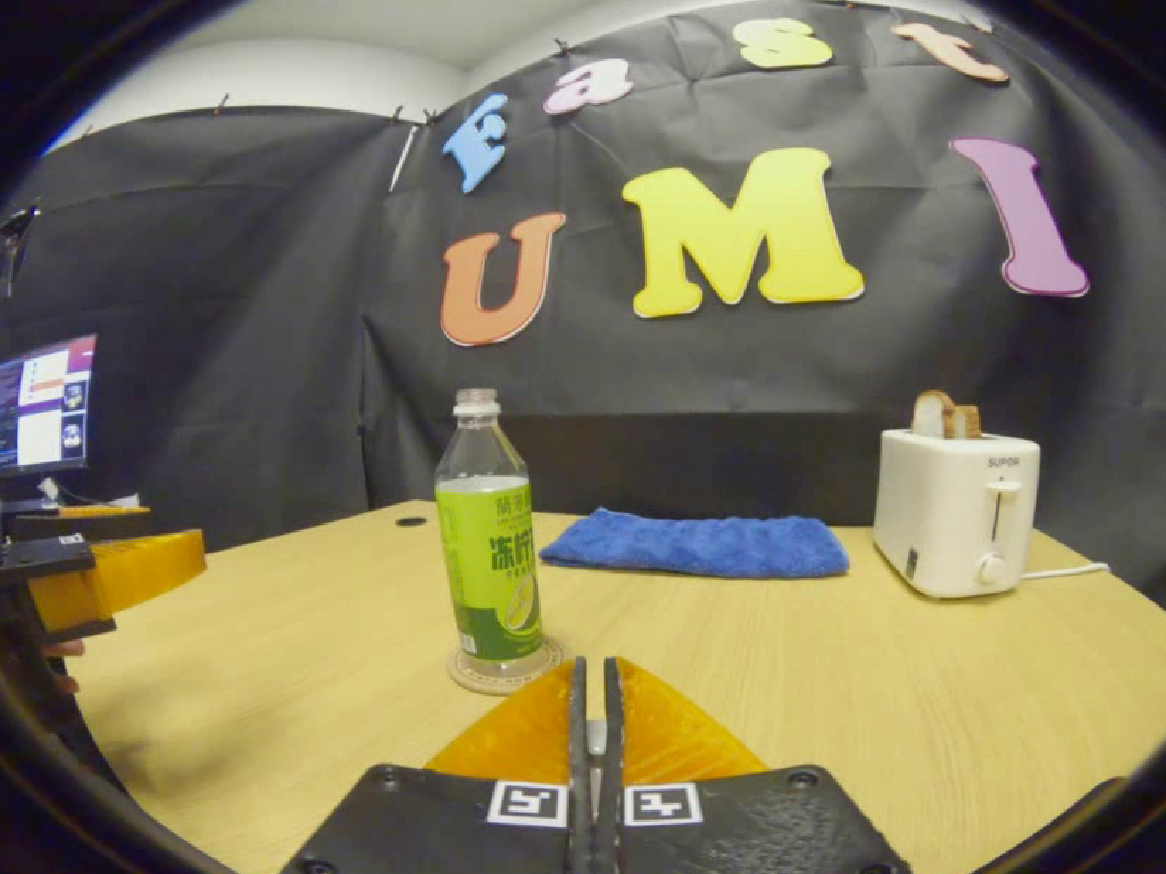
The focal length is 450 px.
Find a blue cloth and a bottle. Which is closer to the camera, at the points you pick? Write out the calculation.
Blue cloth: at (733, 546), depth ≈ 51.1 cm
Bottle: at (481, 475), depth ≈ 27.2 cm
Comparison: 27.2 < 51.1
Answer: bottle
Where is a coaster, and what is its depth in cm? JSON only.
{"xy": [488, 683], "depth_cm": 26.5}
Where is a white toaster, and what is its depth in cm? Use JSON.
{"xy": [960, 482], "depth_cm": 30.4}
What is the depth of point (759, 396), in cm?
60.8
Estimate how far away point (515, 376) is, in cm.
81.1
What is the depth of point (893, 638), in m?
0.281
